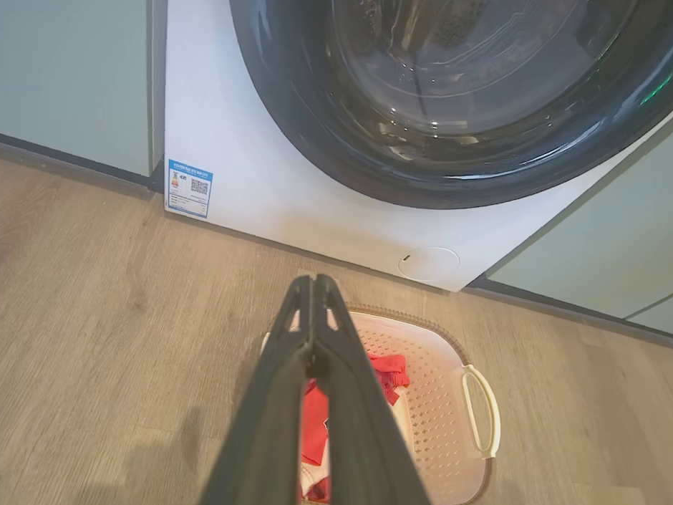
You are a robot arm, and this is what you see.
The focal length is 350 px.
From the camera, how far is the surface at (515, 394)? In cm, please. 70.0 cm
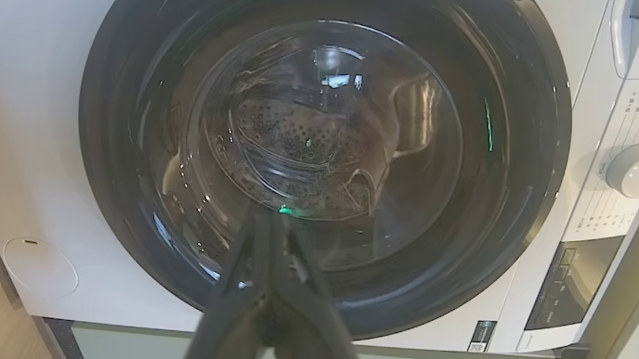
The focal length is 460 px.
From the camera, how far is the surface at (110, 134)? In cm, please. 44.0 cm
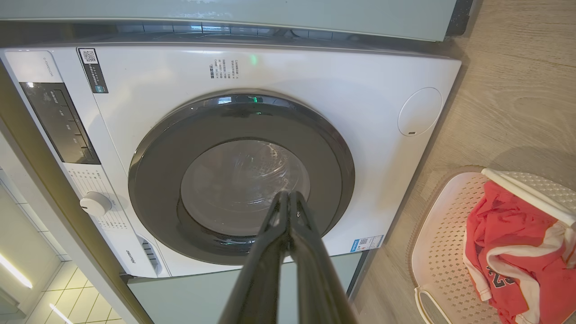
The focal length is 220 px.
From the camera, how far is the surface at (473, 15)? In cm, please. 44.5 cm
